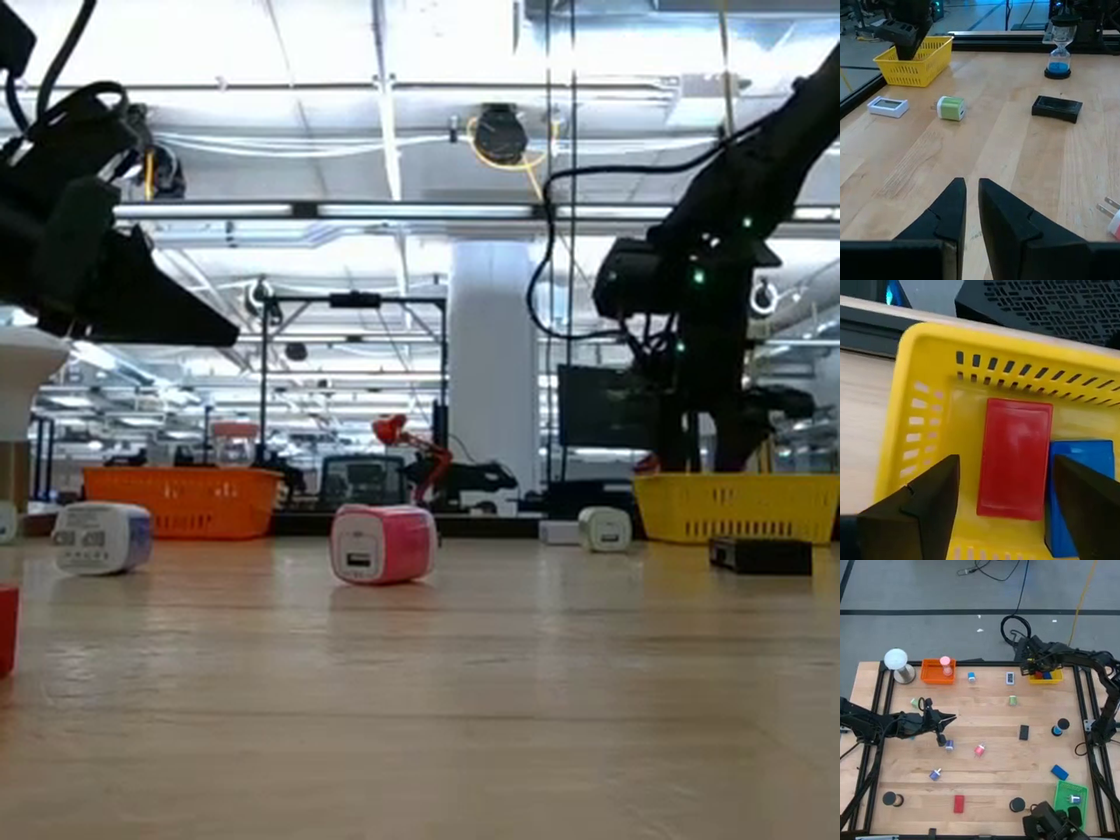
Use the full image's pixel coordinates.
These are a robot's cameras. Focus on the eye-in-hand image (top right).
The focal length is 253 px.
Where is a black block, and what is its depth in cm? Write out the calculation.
Pixel: (1056, 108)
Opposite edges: (1034, 104), (1079, 112)
Apparent span = √((1079 − 1034)² + (112 − 104)²) = 46 px
Real span ≈ 6.0 cm
Distance = focal length × real span / apparent span = 253 × 6.0 / 46 = 33.0 cm
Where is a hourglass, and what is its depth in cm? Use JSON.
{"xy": [1058, 54], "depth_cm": 44.4}
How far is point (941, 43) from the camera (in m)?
0.551
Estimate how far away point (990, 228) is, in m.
0.085
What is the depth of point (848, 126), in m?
0.405
